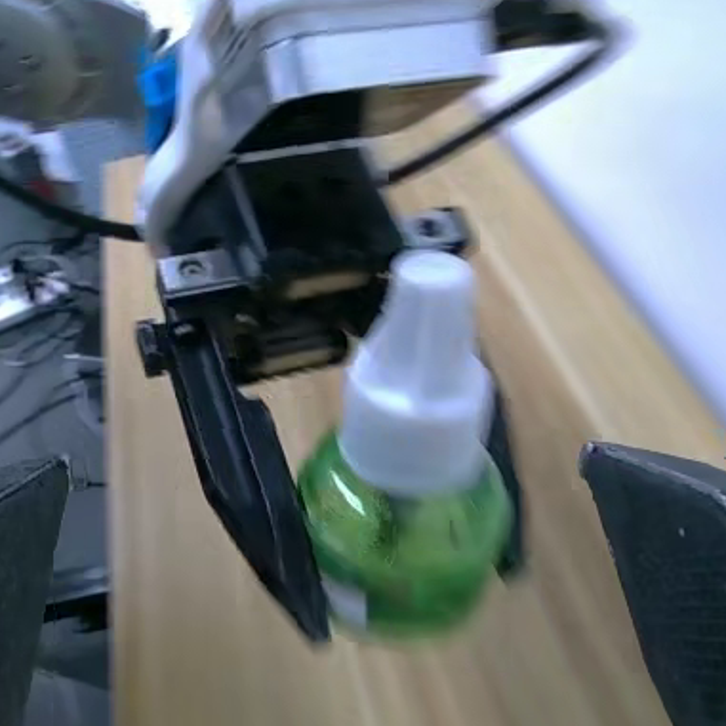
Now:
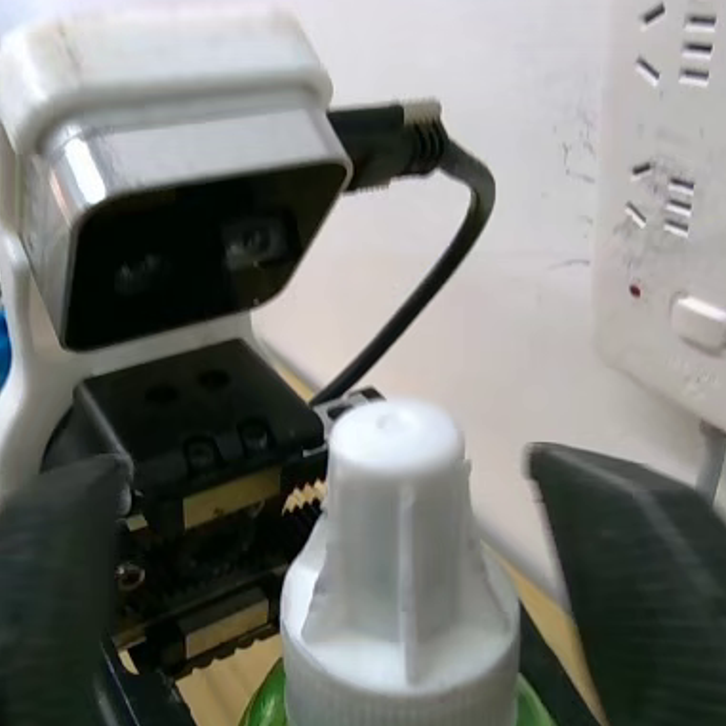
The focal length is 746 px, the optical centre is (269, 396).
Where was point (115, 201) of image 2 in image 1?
moved
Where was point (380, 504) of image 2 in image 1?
moved
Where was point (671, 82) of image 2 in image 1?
out of view
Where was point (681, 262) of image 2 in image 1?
out of view
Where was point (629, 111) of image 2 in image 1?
out of view
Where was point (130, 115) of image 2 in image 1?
moved
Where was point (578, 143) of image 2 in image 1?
out of view
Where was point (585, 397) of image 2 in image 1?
out of view
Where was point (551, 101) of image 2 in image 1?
out of view
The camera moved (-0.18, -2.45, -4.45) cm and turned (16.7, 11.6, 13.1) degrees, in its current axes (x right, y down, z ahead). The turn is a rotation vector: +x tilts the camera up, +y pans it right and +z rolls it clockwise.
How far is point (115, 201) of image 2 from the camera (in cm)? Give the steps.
In image 1: it moved, so can't triangulate
Estimated depth ≈ 9.1 cm
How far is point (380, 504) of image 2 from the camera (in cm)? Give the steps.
In image 1: it moved, so can't triangulate
Estimated depth ≈ 7.5 cm
